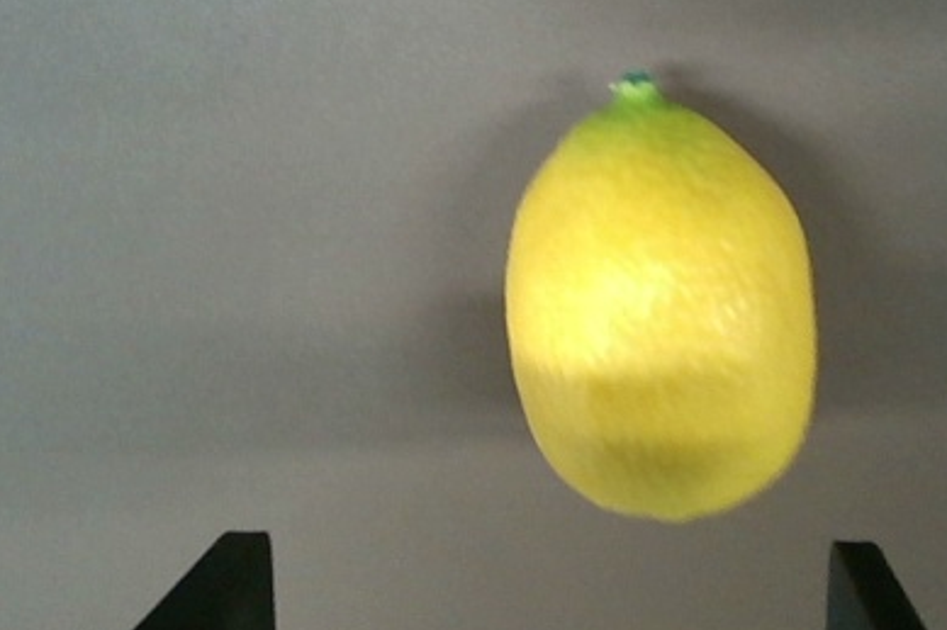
So how far away from us is the lemon in this picture? around 17.0 cm
gripper aperture needed for the lemon? around 6.0 cm
I'd like the real length of the lemon, please. around 9.4 cm
